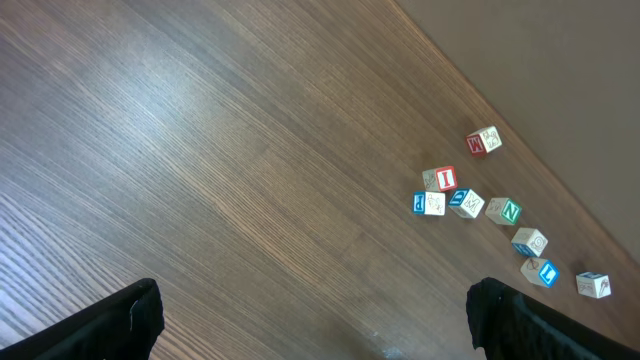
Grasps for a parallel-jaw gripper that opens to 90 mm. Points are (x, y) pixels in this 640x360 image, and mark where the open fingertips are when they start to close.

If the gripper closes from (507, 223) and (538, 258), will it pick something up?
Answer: No

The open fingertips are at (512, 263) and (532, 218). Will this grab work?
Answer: Yes

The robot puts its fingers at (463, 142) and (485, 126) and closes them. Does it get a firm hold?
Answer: Yes

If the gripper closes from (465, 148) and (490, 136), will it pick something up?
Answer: Yes

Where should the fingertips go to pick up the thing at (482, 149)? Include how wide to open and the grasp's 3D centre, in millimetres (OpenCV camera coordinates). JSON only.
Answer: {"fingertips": [[456, 127], [498, 155]], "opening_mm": 83, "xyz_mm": [234, -59, 485]}

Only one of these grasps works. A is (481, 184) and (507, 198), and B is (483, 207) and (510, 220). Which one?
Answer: B

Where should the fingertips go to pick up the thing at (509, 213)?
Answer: [[486, 225], [503, 193]]

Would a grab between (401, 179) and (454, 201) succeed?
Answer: No

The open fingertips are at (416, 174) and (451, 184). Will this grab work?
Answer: Yes

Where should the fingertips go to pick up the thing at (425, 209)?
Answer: [[414, 218], [442, 164]]

